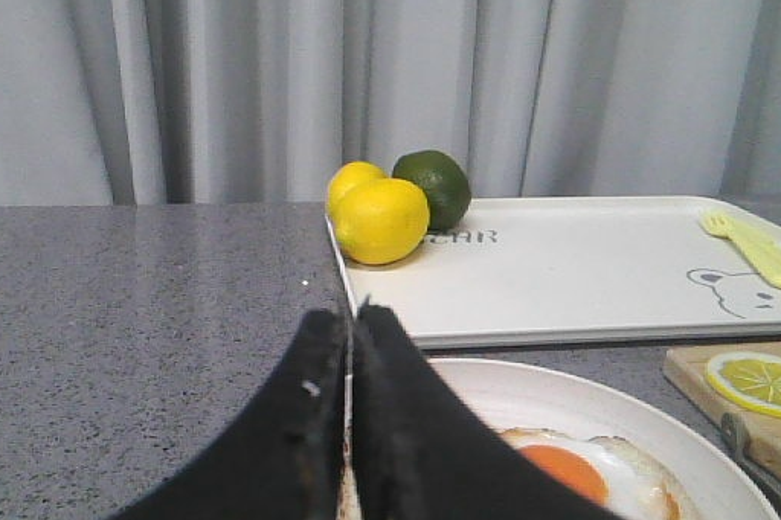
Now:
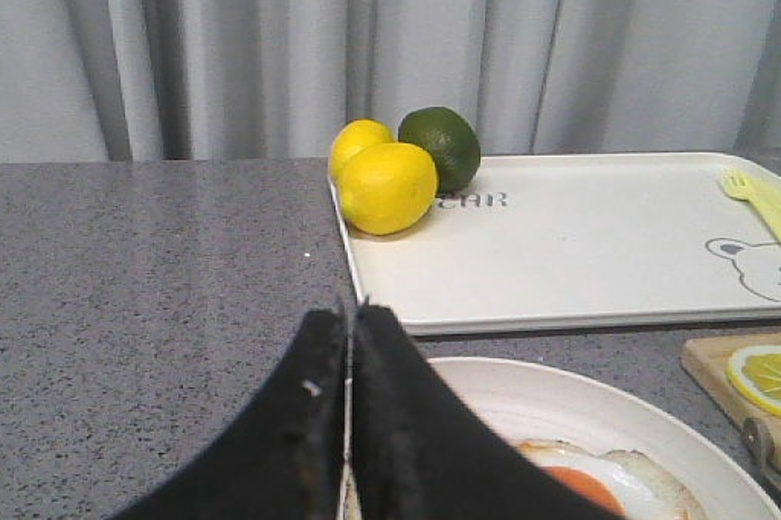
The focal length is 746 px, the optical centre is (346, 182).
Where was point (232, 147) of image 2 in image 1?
[233, 191]
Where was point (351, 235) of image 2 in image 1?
[347, 265]
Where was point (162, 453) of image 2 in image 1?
[166, 448]
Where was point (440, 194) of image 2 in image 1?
[432, 230]
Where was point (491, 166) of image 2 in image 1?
[481, 208]
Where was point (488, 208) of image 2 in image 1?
[479, 243]
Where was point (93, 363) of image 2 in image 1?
[100, 373]
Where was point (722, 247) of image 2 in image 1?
[702, 276]
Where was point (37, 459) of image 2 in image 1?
[46, 454]
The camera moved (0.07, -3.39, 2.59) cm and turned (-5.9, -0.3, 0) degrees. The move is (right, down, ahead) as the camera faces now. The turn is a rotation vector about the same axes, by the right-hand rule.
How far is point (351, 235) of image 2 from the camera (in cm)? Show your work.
In image 1: (347, 265)
Lens distortion: small
Corrected for the turn = (347, 265) rotated by (5.9, 0.3, 0) degrees = (351, 188)
Parallax in y = 188 − 235 = -47 px
Pixels from centre = 188 − 182 = 6 px
Depth = (focal length × move down − pixels from centre × move ahead) ÷ parallax = (746 × (-3.39) − 6 × 2.59) ÷ (-47) = (-2528.94 − 15.54) ÷ (-47) = -2544.48 ÷ (-47) = 54.1 cm
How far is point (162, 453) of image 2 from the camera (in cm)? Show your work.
In image 1: (166, 448)
Lens distortion: small
Corrected for the turn = (166, 448) rotated by (5.9, 0.3, 0) degrees = (176, 364)
Parallax in y = 364 − 453 = -89 px
Pixels from centre = 364 − 182 = 182 px
Depth = (focal length × move down − pixels from centre × move ahead) ÷ parallax = (746 × (-3.39) − 182 × 2.59) ÷ (-89) = (-2528.94 − 471.38) ÷ (-89) = -3000.32 ÷ (-89) = 33.7 cm
